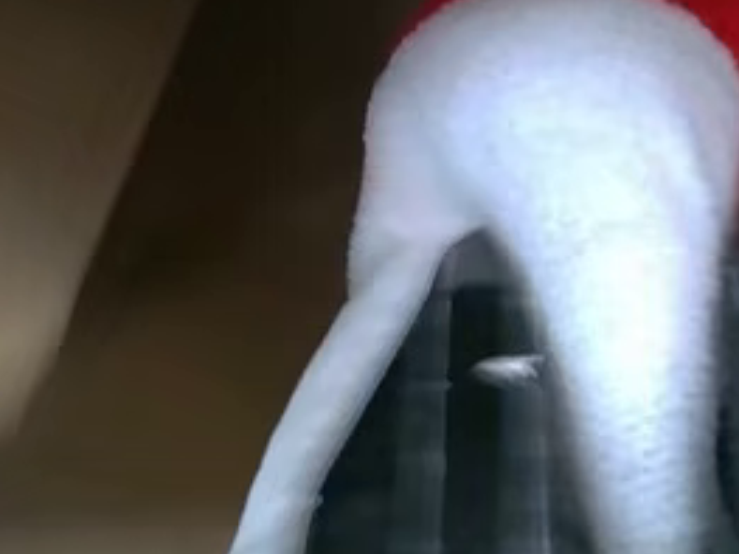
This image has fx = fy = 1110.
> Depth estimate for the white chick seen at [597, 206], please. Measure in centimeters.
7.3 centimetres.
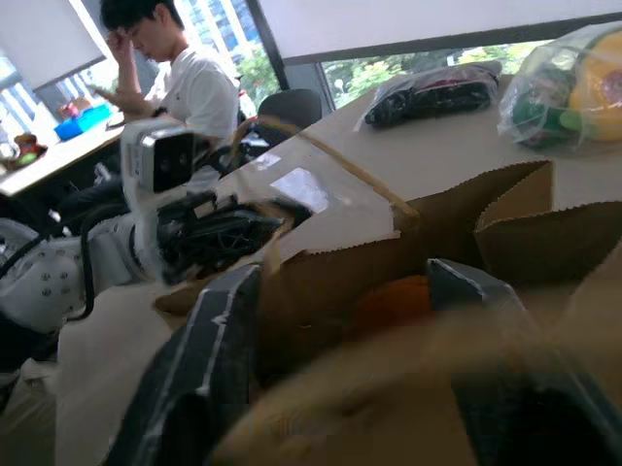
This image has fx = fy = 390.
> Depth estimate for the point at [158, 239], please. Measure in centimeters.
28.7 centimetres.
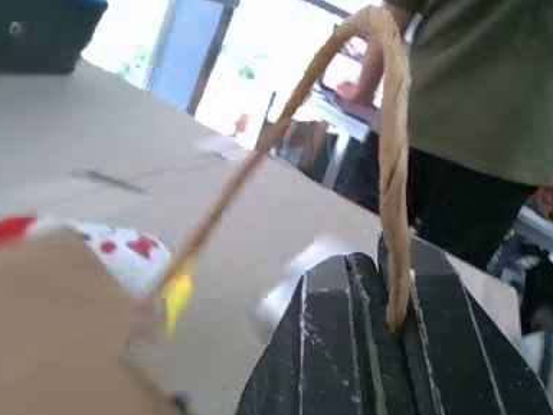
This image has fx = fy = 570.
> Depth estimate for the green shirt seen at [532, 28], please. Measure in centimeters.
97.9 centimetres.
